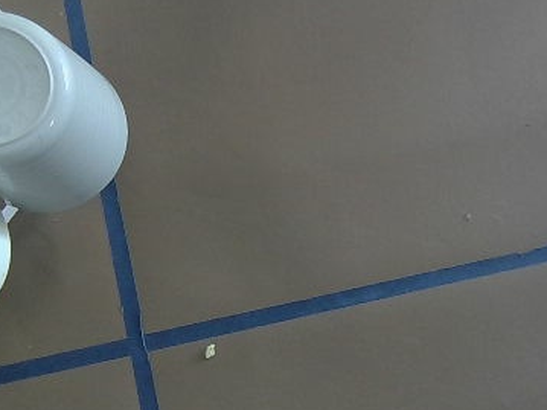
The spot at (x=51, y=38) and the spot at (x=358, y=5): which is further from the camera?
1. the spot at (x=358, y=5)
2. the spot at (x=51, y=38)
1.

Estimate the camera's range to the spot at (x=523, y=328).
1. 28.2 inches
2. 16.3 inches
2.

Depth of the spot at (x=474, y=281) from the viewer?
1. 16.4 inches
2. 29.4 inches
1.

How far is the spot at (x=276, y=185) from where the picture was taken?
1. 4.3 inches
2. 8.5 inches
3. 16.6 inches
3.

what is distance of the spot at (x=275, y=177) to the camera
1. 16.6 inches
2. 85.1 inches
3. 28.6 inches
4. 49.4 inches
1.

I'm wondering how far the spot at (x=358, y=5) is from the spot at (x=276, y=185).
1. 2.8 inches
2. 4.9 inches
2.

